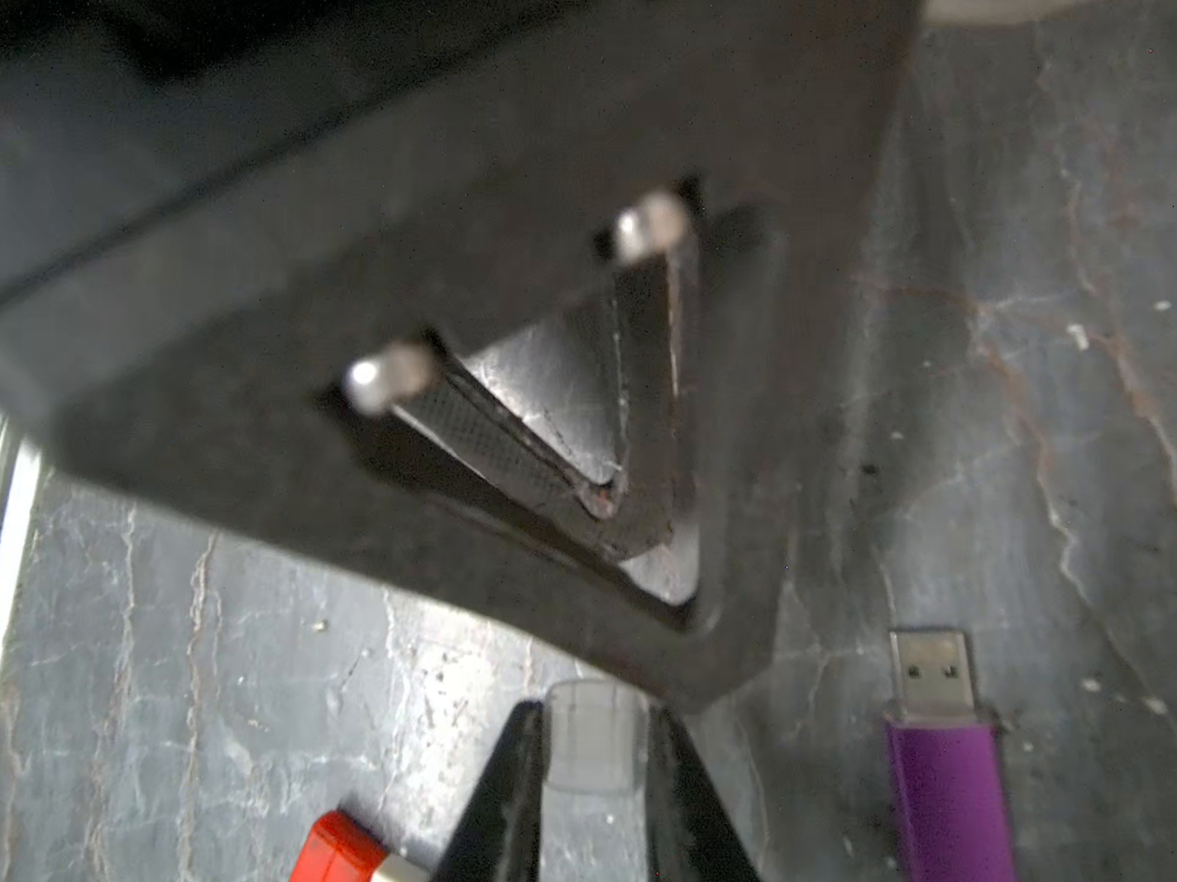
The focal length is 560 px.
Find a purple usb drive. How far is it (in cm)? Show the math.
Location: (942, 746)
Opposite edges: (893, 778), (997, 763)
Size in pixels = sqrt((997 - 893)^2 + (778 - 763)^2) = 105 px
Real size ≈ 1.8 cm
Depth = focal length * real size / size in pixels = 560 * 1.8 / 105 = 9.6 cm
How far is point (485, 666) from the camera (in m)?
0.127
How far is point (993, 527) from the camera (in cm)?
10.6
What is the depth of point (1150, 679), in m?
0.099
